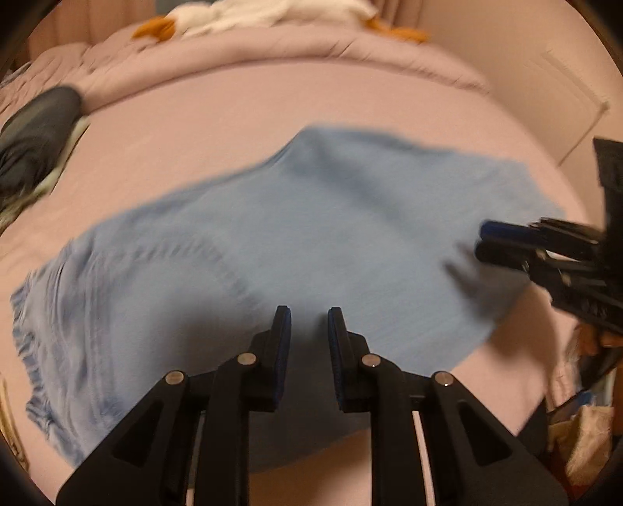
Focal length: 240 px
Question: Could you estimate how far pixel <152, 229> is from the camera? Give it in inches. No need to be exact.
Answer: Pixel <152, 229> sits about 6 inches away.

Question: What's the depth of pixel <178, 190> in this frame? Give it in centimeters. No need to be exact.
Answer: 17 centimeters from the camera.

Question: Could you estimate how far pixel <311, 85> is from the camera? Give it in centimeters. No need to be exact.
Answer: The depth is 30 centimeters.

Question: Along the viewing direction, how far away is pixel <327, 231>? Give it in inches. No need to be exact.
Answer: About 6 inches from the camera.

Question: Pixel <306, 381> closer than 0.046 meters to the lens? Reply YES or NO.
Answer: NO

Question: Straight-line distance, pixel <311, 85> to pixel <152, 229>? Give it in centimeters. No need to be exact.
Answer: I'd say 31 centimeters.

